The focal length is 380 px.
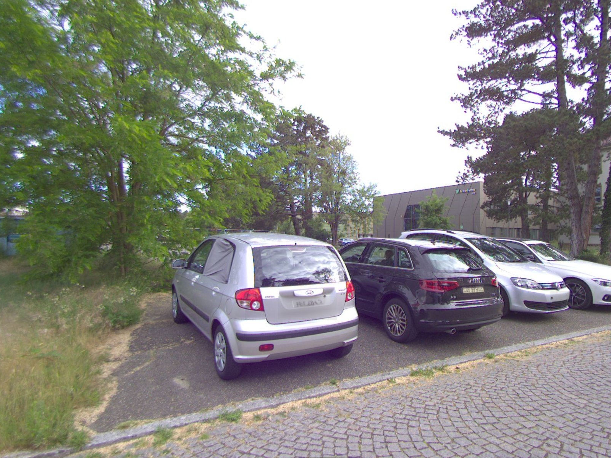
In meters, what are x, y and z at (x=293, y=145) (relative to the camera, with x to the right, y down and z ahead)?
(-0.33, -2.24, 10.55)

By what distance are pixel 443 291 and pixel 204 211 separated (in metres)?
4.68

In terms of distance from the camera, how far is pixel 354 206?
4633 cm

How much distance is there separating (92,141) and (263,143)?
390cm

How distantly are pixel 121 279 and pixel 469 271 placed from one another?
665 cm

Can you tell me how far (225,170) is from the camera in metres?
9.84

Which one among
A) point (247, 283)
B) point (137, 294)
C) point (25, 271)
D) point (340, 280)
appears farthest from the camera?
point (25, 271)

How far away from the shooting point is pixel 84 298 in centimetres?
686

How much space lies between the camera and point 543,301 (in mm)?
6848

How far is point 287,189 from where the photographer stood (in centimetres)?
5534

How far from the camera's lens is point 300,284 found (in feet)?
12.9

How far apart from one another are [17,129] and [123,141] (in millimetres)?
3946

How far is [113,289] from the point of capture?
6955 mm

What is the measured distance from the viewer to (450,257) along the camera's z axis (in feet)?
20.5

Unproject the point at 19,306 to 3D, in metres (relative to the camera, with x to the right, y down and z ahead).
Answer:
(-4.80, 1.26, 6.60)

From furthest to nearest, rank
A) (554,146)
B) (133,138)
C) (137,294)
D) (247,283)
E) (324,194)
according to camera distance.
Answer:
1. (324,194)
2. (554,146)
3. (137,294)
4. (133,138)
5. (247,283)

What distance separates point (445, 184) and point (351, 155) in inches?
1023

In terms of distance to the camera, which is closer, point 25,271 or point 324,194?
point 25,271

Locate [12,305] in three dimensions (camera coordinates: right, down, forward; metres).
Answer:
(-4.46, 1.13, 5.99)

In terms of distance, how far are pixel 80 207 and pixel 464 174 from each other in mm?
20001

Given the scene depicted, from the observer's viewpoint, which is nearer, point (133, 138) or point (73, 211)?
point (133, 138)

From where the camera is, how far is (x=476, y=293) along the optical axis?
520 centimetres

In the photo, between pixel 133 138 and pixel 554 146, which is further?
pixel 554 146
